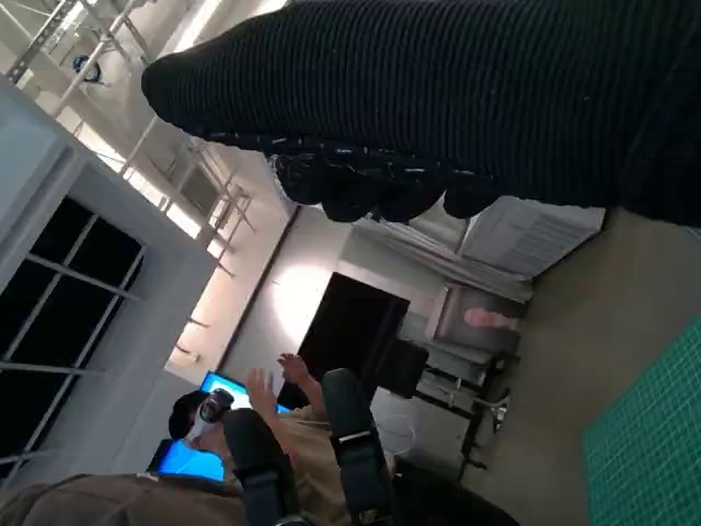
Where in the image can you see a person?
(312, 447)

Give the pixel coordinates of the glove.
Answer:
(460, 99)

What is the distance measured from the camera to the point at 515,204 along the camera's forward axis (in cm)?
314.3
